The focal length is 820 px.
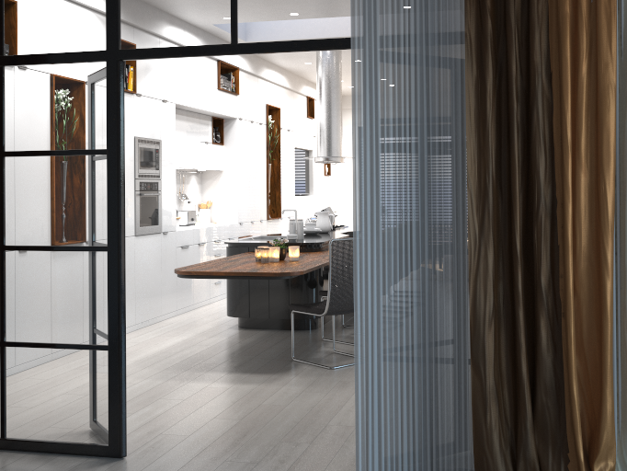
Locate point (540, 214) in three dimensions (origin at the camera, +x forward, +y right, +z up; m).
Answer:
(3.45, 0.97, 0.09)

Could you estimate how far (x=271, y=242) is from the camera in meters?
7.06

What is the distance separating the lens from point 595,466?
3390 millimetres

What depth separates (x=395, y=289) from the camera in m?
3.73

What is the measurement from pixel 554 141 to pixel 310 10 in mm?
1392

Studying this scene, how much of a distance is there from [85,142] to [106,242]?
548 millimetres

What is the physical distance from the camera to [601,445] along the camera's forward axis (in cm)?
338

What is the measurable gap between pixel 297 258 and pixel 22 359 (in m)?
2.91

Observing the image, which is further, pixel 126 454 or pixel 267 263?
pixel 267 263

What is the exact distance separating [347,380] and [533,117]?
3136 mm

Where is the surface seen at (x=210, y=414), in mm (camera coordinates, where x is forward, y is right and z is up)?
(5223, -640, -1116)

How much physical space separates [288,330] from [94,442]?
3.88 meters

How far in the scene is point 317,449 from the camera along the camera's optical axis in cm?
449

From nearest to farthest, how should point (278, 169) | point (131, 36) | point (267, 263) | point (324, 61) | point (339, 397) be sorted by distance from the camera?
1. point (131, 36)
2. point (339, 397)
3. point (267, 263)
4. point (324, 61)
5. point (278, 169)

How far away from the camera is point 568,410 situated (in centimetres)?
347

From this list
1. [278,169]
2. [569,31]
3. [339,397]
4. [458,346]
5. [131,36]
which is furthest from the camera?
[278,169]

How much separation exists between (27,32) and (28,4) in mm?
155

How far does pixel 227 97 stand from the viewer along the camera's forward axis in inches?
422

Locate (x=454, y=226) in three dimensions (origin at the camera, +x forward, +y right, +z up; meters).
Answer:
(3.64, 0.63, 0.04)

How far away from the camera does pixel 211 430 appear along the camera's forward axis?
4870mm

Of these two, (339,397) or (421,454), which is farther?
(339,397)

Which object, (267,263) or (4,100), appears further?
(267,263)

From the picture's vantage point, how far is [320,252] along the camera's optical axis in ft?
26.1
